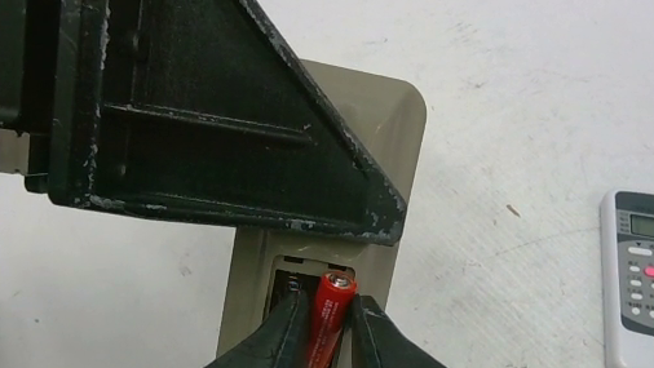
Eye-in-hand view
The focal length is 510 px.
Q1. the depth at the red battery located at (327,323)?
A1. Around 5.6 in

